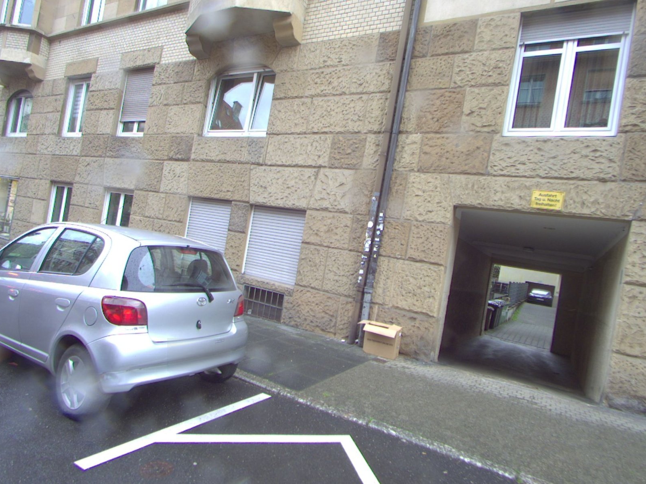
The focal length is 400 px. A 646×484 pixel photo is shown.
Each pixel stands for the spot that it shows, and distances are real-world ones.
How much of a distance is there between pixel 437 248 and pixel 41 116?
13.6 m

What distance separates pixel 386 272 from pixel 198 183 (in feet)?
16.3

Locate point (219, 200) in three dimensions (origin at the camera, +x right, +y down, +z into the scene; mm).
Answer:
(-2270, -870, 8727)

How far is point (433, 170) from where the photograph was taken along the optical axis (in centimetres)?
634

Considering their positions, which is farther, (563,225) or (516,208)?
(563,225)

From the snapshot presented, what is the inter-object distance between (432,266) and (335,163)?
8.22ft

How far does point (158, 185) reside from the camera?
31.9 ft

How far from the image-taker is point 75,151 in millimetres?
11785

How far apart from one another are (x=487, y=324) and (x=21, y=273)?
613 inches

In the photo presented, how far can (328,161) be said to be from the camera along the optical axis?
734 centimetres

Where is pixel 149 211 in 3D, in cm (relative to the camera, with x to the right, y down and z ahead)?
(-427, -72, 979)

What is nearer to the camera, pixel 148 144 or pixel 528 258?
pixel 148 144

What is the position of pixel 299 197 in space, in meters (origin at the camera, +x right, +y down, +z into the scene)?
(-0.44, -0.81, 7.56)

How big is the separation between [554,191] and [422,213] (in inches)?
71.2

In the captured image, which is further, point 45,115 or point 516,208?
point 45,115

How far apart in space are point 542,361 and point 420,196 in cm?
731

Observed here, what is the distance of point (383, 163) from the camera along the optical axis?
664cm

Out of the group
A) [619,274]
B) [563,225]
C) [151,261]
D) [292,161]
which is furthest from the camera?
[292,161]

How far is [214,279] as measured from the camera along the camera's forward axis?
4.13 meters

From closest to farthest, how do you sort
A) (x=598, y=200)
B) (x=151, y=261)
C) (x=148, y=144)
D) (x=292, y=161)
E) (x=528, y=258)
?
(x=151, y=261) < (x=598, y=200) < (x=292, y=161) < (x=148, y=144) < (x=528, y=258)

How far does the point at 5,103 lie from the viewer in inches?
573

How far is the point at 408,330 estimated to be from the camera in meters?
6.26

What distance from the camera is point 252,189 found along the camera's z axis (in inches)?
320
